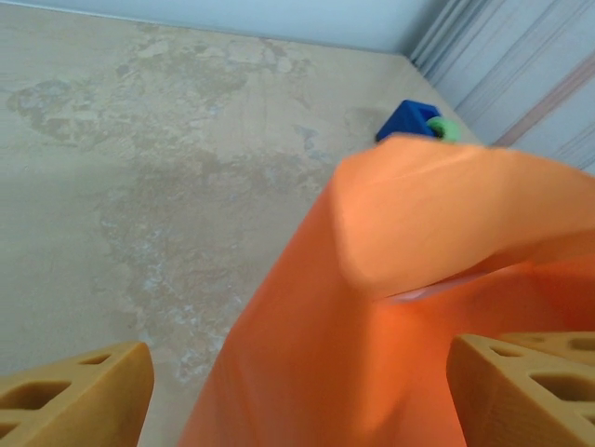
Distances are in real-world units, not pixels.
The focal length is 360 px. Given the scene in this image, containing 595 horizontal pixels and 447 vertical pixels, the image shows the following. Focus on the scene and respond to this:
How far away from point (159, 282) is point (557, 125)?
2.241ft

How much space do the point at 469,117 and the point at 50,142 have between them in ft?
2.361

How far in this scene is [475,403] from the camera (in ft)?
0.266

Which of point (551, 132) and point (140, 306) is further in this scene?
point (551, 132)

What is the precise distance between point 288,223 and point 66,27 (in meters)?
0.311

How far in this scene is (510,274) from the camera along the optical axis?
0.512 feet

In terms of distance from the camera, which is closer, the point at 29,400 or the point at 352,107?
the point at 29,400

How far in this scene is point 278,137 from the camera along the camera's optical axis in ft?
1.346

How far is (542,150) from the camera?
0.636m

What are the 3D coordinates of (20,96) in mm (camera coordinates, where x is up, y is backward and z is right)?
(105, -303, -230)

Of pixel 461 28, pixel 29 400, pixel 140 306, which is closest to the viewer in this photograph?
pixel 29 400

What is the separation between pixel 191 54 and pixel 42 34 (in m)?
0.149

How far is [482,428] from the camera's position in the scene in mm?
79

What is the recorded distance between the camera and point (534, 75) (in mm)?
627

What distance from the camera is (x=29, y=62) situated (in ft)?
1.071

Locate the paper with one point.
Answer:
[372,307]

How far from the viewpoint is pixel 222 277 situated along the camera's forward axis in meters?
0.283

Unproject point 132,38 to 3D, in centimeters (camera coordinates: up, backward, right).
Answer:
(20.7, -40.8, -18.3)
